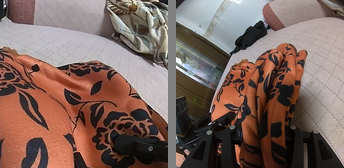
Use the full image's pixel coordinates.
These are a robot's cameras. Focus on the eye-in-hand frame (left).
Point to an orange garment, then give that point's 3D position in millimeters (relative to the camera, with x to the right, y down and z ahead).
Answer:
(42, 125), at (-28, 28, 94)

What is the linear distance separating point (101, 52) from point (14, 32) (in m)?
0.276

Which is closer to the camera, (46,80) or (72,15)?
(46,80)

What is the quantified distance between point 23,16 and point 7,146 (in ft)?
1.717

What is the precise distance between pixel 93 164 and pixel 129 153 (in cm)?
4.1

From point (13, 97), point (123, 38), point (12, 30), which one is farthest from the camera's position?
point (123, 38)

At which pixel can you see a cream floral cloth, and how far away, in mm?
(147, 26), 577 mm

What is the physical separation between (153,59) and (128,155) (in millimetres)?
622

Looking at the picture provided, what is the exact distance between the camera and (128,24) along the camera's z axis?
60.6cm

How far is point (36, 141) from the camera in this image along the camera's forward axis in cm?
8.1

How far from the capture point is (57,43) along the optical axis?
1.361ft

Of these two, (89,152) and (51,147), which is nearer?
(51,147)

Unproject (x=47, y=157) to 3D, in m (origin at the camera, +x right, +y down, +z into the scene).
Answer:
(-0.020, 0.044, 0.077)

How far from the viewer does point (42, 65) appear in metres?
0.205

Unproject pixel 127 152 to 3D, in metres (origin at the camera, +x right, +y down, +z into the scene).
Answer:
(0.049, 0.067, 0.137)

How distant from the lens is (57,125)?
0.105 metres

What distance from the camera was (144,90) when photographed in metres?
0.412

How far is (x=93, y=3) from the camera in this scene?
574 millimetres

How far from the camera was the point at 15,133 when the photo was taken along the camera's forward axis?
79mm
